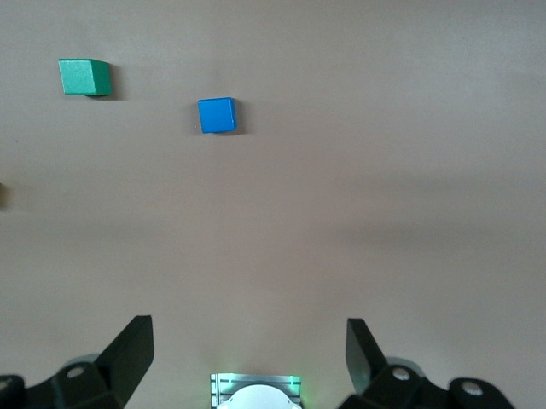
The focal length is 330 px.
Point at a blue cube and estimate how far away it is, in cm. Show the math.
Position in the image: (217, 111)
Endpoints: (215, 98), (219, 132)
Apparent size = √((219 - 215)² + (132 - 98)²) = 34 px
Actual size ≈ 5.0 cm
Depth = focal length × actual size / apparent size = 330 × 5.0 / 34 = 48.5 cm
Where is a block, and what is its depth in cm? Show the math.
Position in the image: (84, 77)
Endpoints: (85, 59), (85, 95)
Apparent size = 95 - 59 = 36 px
Actual size ≈ 5.0 cm
Depth = focal length × actual size / apparent size = 330 × 5.0 / 36 = 45.8 cm
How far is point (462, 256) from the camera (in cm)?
62.0
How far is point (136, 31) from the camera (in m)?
0.507
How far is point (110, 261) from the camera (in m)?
0.627
